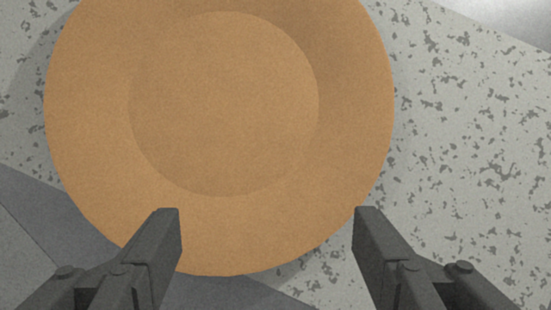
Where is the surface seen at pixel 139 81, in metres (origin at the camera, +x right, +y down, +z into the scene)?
(-0.100, -0.054, 0.256)

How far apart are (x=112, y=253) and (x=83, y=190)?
50mm

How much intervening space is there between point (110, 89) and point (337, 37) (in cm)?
16.9

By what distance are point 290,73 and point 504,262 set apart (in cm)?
21.0

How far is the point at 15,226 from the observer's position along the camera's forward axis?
3.698 ft

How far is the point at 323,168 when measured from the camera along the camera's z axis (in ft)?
0.815

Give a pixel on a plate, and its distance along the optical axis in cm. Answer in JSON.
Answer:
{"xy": [220, 121], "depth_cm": 25.5}

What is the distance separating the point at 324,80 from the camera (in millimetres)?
259

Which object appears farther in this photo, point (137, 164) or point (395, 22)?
point (395, 22)

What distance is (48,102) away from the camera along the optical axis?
0.239 metres

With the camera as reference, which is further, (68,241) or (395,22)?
(395,22)

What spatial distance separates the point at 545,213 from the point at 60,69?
1.202 feet

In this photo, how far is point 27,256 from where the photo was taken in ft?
3.671

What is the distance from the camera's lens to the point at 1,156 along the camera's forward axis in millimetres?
252

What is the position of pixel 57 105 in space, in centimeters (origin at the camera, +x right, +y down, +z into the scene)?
(-15.1, -3.4, 24.0)

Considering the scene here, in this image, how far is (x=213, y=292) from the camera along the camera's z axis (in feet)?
0.812

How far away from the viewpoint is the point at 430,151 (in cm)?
26.2
